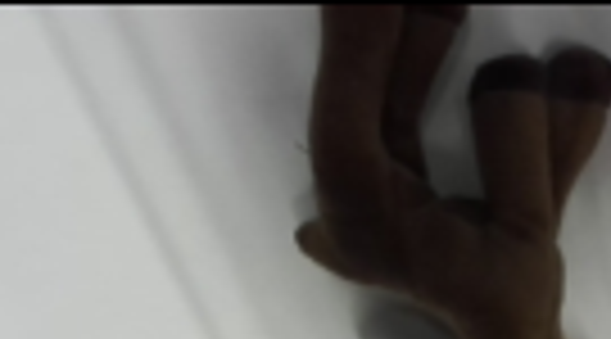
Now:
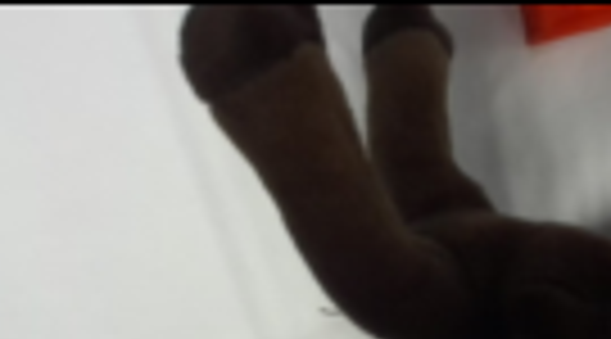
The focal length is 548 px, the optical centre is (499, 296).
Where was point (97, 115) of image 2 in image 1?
[155, 318]
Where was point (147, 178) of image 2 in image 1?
out of view
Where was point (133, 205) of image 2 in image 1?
out of view
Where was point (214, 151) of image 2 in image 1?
out of view
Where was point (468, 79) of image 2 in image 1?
out of view
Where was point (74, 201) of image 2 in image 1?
out of view
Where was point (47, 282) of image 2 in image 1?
out of view
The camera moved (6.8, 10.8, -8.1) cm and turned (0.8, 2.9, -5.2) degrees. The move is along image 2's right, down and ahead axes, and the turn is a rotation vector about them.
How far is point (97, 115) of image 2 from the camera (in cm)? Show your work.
Same point in image 1: (155, 318)
Lens distortion: small
Corrected for the turn = (155, 318) rotated by (-0.8, -2.9, 5.2) degrees = (114, 293)
Disparity in y = 293 − 115 = 178 px
Pixels from centre = 293 − 296 = -3 px
Depth = (focal length × move down − pixels from centre × move ahead) ÷ disparity = (548 × 10.8 − (-3) × (-8.1)) ÷ 178 = (5918.4 − 24.3) ÷ 178 = 5894.1 ÷ 178 = 33.1 cm
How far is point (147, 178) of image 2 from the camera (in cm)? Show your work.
Same point in image 1: out of view, so can't triangulate
Depth by eye ≈ 34.1 cm
